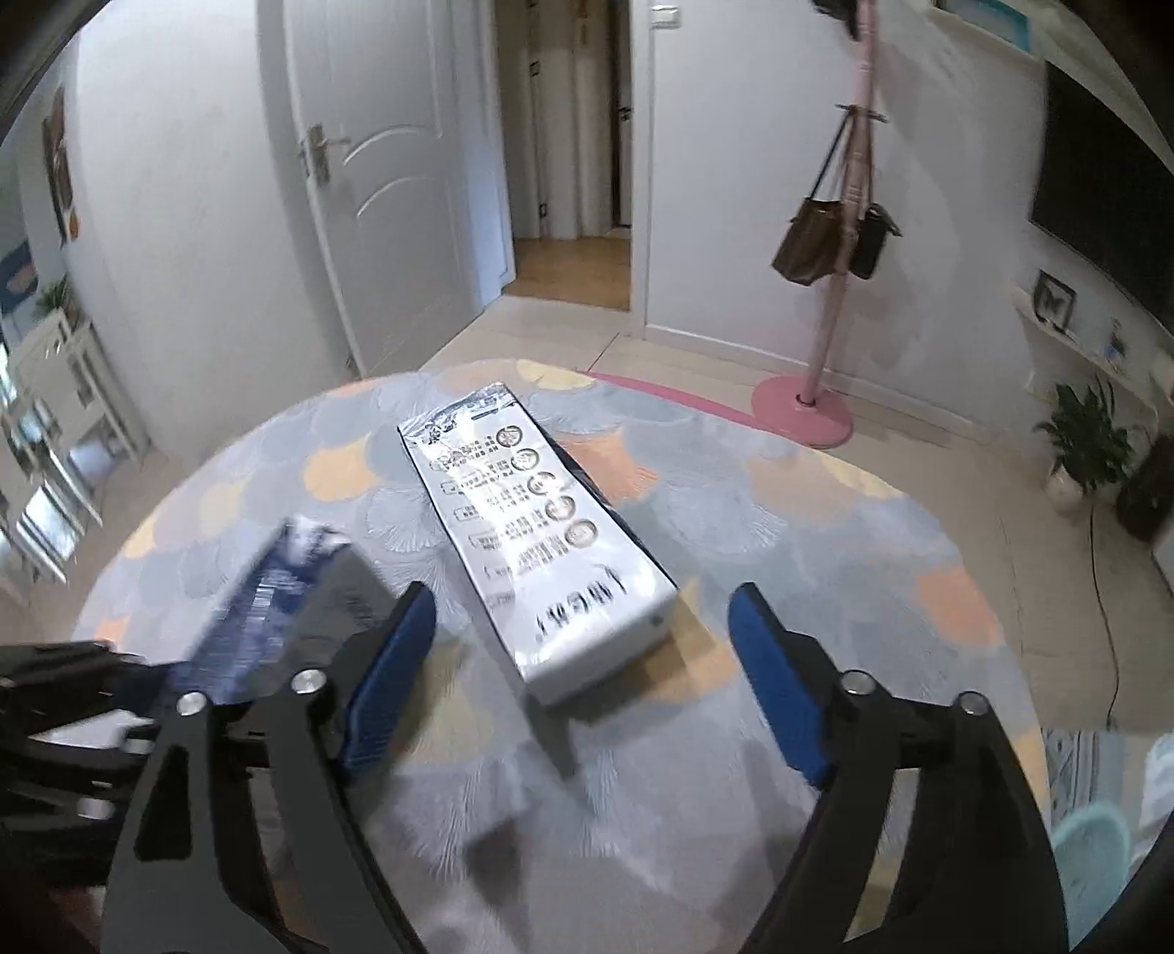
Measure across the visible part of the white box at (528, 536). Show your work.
Physical size: about 5.5 cm
Endpoints: (465, 572), (603, 495)
Apparent size = sqrt((603 - 465)^2 + (572 - 495)^2) = 158 px
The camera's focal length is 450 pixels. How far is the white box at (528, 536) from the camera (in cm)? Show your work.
Depth = focal length * physical size / apparent size = 450 * 5.5 / 158 = 15.7 cm
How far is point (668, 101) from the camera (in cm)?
106.4
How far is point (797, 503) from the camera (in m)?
0.197
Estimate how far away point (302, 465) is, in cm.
23.9
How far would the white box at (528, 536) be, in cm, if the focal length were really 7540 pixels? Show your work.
Depth = focal length * physical size / apparent size = 7540 * 5.5 / 158 = 262.5 cm
